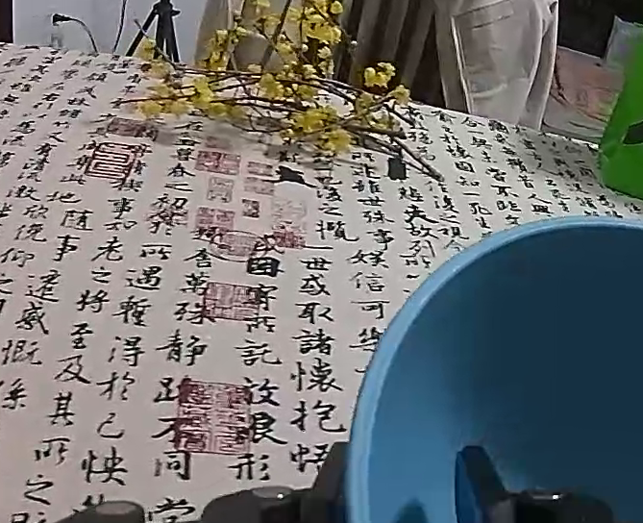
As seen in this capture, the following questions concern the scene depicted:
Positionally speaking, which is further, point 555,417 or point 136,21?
point 136,21

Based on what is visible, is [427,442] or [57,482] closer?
[427,442]

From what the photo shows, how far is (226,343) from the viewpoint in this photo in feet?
1.348

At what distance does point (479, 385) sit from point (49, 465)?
23.2cm

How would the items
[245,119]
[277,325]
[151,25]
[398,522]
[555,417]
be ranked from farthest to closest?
[151,25], [245,119], [277,325], [555,417], [398,522]

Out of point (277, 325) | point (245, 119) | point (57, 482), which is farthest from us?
point (245, 119)

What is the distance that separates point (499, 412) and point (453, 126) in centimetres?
59.9

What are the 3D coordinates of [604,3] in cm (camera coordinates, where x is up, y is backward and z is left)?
(130.9, -323.7, -137.9)

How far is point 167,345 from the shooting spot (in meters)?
0.400

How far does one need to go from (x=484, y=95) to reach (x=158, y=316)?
41.39 inches

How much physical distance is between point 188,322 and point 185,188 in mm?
151

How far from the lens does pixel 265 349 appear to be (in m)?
0.412

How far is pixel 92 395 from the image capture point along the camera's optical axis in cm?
35.8

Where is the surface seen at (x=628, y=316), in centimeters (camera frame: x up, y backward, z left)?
(-1.4, -17.5, -8.0)

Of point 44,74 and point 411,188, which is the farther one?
point 44,74

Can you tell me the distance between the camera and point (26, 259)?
43.6 cm

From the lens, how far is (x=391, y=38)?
52.97 inches

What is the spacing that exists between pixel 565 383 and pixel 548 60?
4.241ft

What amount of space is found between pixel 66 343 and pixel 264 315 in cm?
12.1

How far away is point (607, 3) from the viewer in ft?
10.640

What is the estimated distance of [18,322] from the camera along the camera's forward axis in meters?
0.389

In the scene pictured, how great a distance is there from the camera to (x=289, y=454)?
1.160 ft

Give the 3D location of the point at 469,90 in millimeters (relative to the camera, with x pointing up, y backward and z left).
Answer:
(326, -1323, -276)
